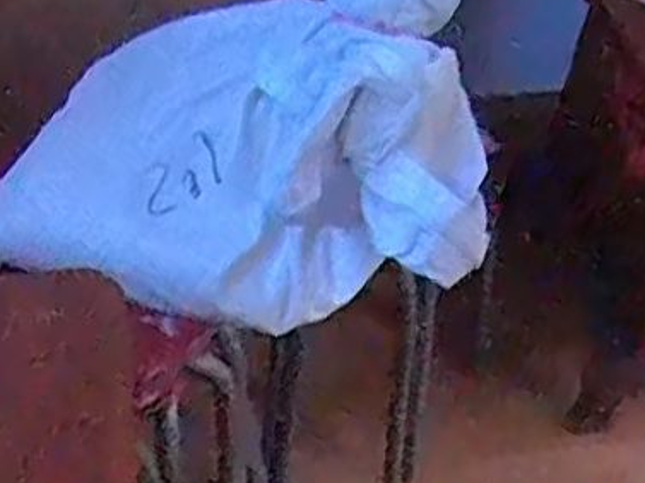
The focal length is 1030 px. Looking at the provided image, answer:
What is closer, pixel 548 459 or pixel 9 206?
pixel 9 206

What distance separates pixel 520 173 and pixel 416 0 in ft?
0.95

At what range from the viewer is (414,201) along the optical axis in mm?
744

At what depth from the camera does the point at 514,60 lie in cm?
94.9

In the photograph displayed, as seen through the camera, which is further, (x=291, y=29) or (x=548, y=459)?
(x=548, y=459)

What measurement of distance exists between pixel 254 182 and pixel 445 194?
17.4cm

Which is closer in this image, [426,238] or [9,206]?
[426,238]

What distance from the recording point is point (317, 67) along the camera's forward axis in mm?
825

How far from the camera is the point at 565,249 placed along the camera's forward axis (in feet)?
3.50

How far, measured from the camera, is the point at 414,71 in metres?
0.75

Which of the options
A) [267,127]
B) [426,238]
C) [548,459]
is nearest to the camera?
[426,238]

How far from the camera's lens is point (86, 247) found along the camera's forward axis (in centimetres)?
86.0

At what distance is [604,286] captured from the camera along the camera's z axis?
1.11 m

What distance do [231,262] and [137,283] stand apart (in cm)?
8.3

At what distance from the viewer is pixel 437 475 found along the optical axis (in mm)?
1242

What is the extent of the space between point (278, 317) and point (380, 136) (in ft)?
0.67

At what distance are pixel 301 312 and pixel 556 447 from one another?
0.53 metres

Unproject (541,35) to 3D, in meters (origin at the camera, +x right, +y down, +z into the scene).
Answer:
(0.188, -0.178, 0.905)

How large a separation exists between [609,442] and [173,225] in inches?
26.85

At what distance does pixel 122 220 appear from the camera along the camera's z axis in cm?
85.4

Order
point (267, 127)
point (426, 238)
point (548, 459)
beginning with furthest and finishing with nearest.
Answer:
point (548, 459) > point (267, 127) > point (426, 238)

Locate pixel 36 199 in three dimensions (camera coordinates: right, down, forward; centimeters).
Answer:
(-23.9, -3.5, 84.8)

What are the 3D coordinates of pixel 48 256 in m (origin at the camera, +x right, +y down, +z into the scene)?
(-0.233, 0.012, 0.861)
